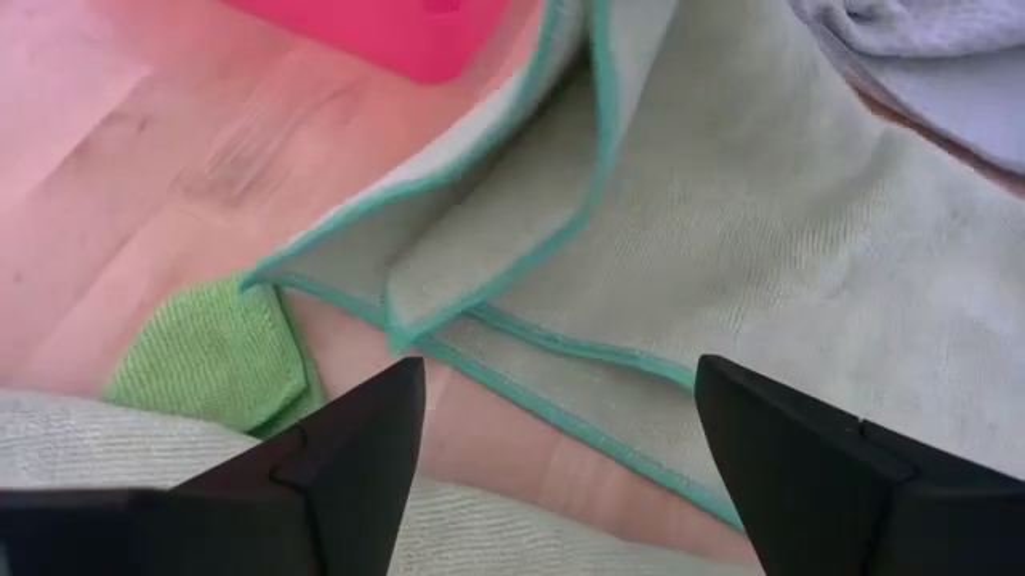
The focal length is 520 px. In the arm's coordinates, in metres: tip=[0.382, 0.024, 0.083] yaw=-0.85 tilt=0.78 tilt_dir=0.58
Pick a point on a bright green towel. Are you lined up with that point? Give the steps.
Bright green towel: at (210, 352)
Where the gripper would land, going straight down: (514, 442)
Gap right in the picture ≈ -0.106 m
Gap up in the picture ≈ 0.026 m
Picture right, in the arm's axes = (cos(yaw), sin(yaw)) = (cos(-0.85), sin(-0.85)) = (0.660, -0.751)
Picture up, in the arm's axes = (-sin(yaw), cos(yaw)) = (0.751, 0.660)
Move = gap right · picture right + gap up · picture up = -0.106 · (0.660, -0.751) + 0.026 · (0.751, 0.660) = (-0.050, 0.097) m
Target = tip + move = (0.382, 0.024) + (-0.050, 0.097) = (0.332, 0.121) m
Length of the move = √((-0.050)² + 0.097²) = 0.109 m
Lined up (within 0.02 m)? 0.109 ≥ 0.02, so no
